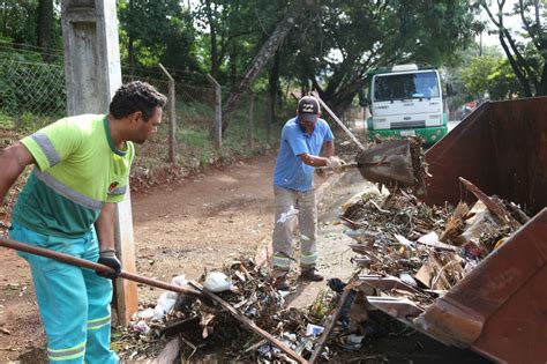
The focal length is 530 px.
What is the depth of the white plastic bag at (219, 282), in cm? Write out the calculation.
Edge pixels: (203, 283), (232, 283)
True span: about 18.7 cm
Span in the image = 232 - 203 = 29 px
Depth = focal length * true span / span in the image = 530 * 18.7 / 29 = 341.8 cm
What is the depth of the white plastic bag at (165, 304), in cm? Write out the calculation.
Edge pixels: (170, 291), (159, 320)
True span: about 22.2 cm
Span in the image = sqrt((170 - 159)^2 + (320 - 291)^2) = 31 px
Depth = focal length * true span / span in the image = 530 * 22.2 / 31 = 379.5 cm
